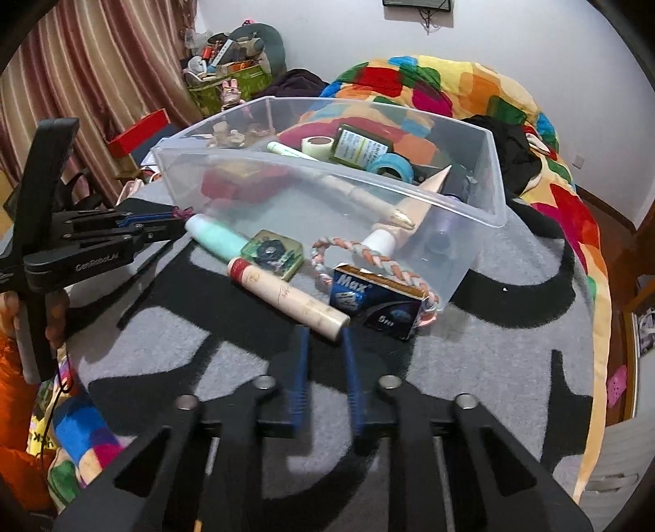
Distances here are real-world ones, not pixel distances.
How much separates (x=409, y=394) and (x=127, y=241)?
17.2cm

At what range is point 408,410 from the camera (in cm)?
6.3

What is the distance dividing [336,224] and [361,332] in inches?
2.30

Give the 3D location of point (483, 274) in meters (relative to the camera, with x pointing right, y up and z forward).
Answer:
(0.113, -0.002, 0.152)

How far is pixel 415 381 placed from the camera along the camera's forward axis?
0.112 meters

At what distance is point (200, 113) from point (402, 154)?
1.956m

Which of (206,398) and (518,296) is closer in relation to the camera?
(206,398)

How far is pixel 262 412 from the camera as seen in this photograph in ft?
0.218

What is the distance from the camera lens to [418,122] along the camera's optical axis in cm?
19.3

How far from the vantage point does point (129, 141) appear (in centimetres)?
72.3

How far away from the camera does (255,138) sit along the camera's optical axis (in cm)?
26.6

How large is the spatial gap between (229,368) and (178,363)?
3.4 centimetres

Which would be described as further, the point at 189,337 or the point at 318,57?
the point at 318,57

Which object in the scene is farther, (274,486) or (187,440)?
(274,486)

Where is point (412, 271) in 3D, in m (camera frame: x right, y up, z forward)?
(0.046, 0.000, 0.124)

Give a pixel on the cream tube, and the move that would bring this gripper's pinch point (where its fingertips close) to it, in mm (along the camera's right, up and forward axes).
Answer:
(286, 298), offset (-20, 22, 4)

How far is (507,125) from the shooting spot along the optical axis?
0.492m

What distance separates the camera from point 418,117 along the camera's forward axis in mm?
189
